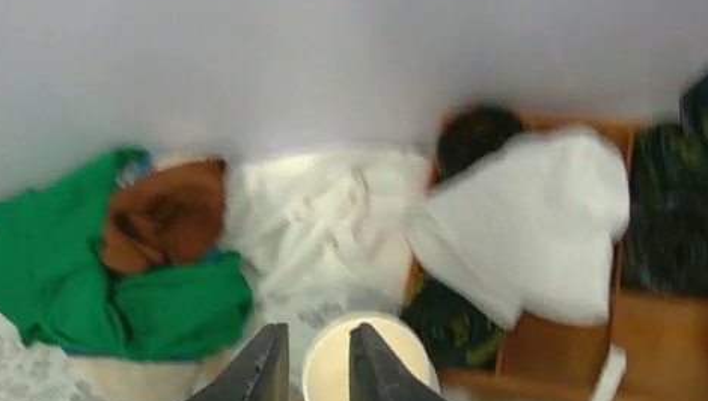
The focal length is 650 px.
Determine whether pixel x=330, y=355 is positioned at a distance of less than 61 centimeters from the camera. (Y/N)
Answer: Y.
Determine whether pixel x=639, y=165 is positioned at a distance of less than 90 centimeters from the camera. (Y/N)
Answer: Y.
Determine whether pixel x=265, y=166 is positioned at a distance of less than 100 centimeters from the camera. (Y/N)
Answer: Y.
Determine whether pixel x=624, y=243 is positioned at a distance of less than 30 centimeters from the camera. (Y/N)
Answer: N.
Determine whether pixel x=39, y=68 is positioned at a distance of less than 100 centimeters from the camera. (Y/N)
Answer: Y.
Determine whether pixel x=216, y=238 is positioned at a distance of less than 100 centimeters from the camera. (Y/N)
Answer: Y.
